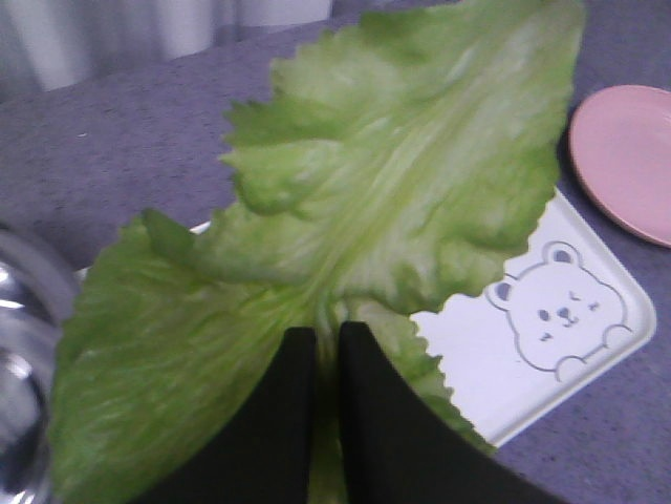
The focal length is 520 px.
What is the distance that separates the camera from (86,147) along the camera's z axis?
0.473 meters

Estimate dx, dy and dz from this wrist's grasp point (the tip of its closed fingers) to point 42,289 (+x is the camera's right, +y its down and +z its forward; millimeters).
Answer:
(-145, 0, 149)

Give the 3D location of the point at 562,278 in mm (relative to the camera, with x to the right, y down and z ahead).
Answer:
(215, 43, 464)

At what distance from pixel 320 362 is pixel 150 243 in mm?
48

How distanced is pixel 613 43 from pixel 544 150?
63.5 cm

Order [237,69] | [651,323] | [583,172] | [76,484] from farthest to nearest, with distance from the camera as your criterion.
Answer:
1. [237,69]
2. [583,172]
3. [651,323]
4. [76,484]

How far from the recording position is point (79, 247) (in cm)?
42.6

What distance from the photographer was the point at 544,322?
1.449 feet

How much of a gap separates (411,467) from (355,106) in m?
0.073

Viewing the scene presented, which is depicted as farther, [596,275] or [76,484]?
[596,275]

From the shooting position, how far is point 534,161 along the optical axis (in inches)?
4.61

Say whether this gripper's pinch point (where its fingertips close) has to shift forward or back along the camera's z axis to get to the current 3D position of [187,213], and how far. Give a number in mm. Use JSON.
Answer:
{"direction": "forward", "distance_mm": 329}

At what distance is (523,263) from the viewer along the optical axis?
467 mm

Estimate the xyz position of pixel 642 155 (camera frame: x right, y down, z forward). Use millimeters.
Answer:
(336, -78, 545)

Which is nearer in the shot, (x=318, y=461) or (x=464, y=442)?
(x=464, y=442)

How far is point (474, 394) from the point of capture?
407 mm

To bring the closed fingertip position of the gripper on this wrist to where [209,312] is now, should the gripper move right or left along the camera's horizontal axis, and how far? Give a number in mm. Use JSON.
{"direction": "left", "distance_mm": 26}

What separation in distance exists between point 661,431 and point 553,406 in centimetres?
9.1

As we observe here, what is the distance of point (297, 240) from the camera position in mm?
116

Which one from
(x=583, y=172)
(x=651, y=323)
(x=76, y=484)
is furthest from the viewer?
(x=583, y=172)

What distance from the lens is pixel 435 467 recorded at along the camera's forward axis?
6.5 cm

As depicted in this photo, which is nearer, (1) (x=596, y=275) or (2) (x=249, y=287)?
(2) (x=249, y=287)

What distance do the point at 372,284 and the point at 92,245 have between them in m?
0.368

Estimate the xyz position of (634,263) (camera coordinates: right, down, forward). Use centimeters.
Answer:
(29.3, 3.1, 48.7)

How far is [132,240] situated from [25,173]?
1.299 ft

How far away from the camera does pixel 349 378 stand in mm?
92

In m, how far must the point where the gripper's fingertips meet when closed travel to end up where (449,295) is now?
0.033
